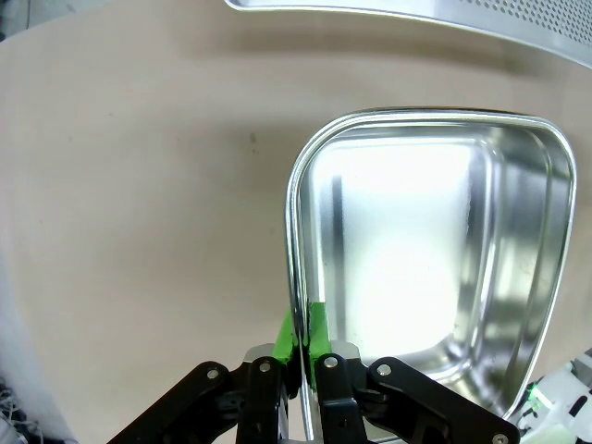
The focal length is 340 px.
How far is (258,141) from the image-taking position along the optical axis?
311 millimetres

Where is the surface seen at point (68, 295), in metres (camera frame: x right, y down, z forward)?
(-0.252, 0.075, 0.307)

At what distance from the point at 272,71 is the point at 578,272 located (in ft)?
1.867

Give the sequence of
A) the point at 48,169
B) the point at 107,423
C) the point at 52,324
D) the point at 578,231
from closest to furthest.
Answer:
the point at 48,169 → the point at 52,324 → the point at 107,423 → the point at 578,231

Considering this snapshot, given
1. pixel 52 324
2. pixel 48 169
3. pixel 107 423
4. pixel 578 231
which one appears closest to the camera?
pixel 48 169

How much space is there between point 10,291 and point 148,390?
0.210 metres

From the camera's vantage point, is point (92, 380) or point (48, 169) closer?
point (48, 169)

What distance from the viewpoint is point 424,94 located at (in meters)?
0.327

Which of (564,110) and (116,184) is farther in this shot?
(564,110)

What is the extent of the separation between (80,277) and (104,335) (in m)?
0.072

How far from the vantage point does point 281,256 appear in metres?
0.336

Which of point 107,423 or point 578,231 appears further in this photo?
point 578,231

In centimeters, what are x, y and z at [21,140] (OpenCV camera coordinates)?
(-29.7, -9.5, 26.7)

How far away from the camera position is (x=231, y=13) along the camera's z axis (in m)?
0.281

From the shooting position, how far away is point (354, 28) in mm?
303

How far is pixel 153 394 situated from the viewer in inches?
13.54

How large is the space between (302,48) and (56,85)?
0.851ft

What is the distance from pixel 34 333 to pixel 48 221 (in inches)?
5.83

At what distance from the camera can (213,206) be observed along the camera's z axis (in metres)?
0.316

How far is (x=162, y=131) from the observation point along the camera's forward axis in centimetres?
29.4

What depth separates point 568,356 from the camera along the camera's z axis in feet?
1.545

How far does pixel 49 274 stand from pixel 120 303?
0.306 ft

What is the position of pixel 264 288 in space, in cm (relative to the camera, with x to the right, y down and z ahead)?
(-3.3, 6.2, 34.0)
